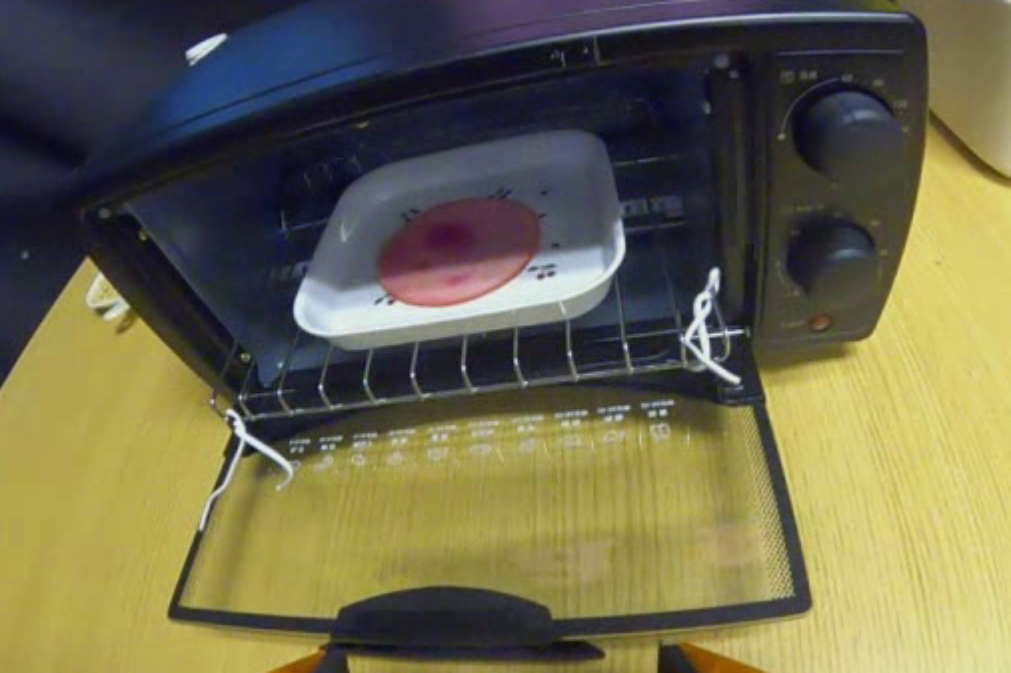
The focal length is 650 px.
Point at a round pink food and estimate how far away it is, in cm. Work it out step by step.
Position in the image: (456, 250)
Edges: (379, 283), (541, 219)
Size in the image = √((541 - 379)² + (283 - 219)²) = 174 px
True size ≈ 8.5 cm
Depth = focal length × true size / size in the image = 650 × 8.5 / 174 = 31.8 cm
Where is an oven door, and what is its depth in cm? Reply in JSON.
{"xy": [498, 522], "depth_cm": 29.2}
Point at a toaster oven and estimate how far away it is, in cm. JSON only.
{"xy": [488, 16], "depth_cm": 20.4}
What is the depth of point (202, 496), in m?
0.354
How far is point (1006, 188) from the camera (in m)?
0.336
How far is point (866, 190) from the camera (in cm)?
20.4
